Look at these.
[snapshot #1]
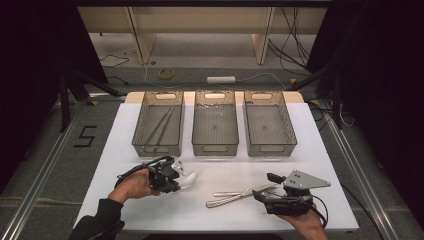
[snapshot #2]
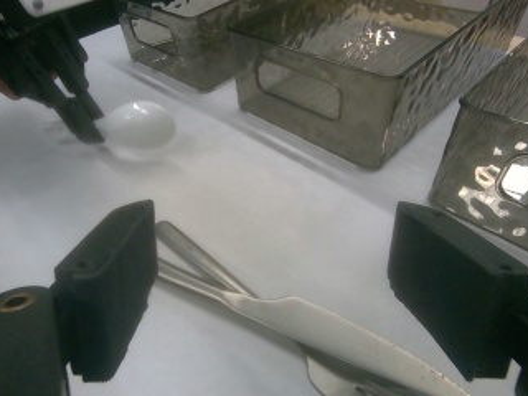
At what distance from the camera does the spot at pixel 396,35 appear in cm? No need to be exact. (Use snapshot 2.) 44 centimetres
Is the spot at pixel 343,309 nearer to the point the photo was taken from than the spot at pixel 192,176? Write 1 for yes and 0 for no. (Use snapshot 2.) 1
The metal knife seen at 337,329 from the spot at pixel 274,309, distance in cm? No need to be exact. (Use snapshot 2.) 3 centimetres
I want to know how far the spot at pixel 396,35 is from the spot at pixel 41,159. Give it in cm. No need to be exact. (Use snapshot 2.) 41 centimetres
